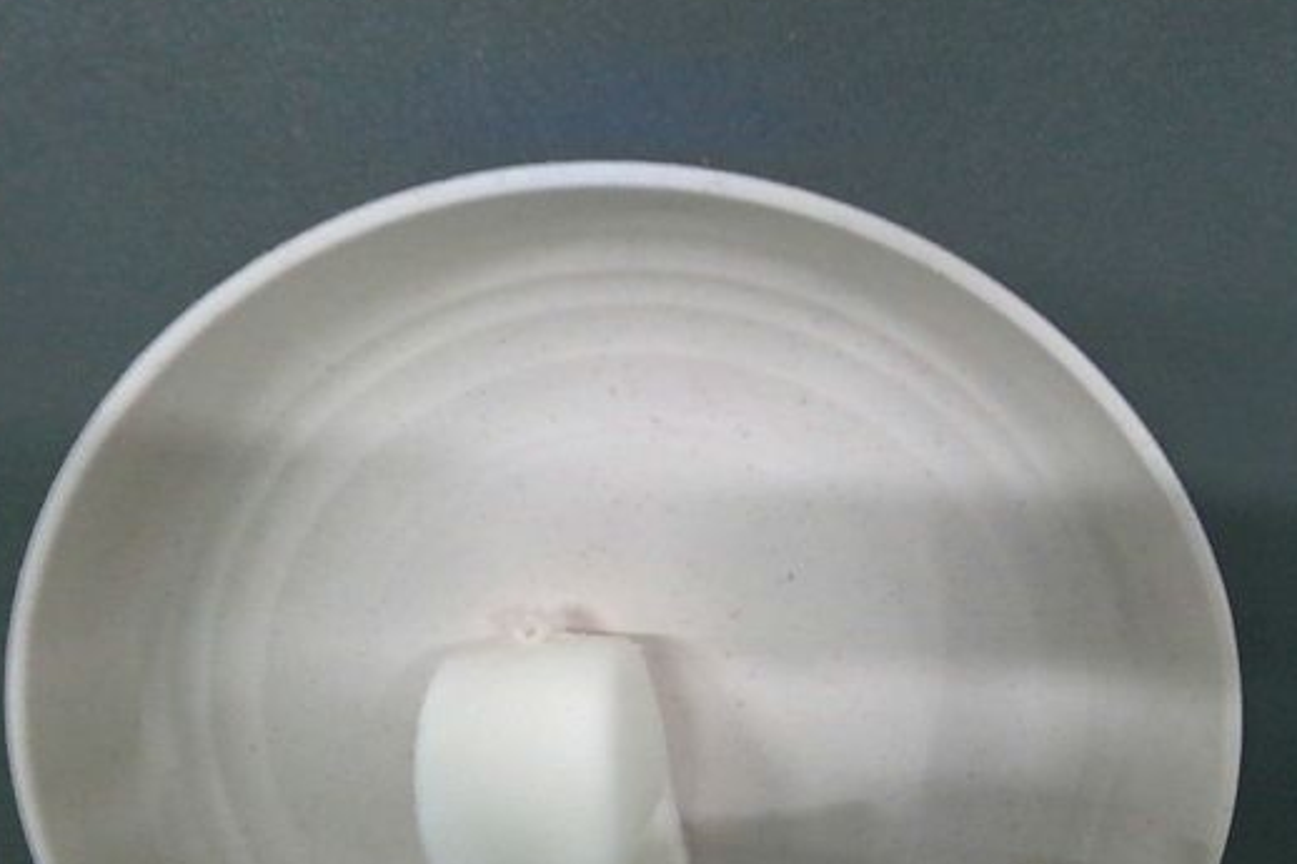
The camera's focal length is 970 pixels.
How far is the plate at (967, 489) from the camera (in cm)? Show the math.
Physical size ~ 19.4 cm
Edges: (8, 663), (1238, 663)
Size in pixels = 1238 - 8 = 1230 px
Depth = focal length * physical size / size in pixels = 970 * 19.4 / 1230 = 15.3 cm
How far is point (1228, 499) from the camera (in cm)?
17.5
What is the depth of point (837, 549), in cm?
17.1
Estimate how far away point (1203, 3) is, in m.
0.150
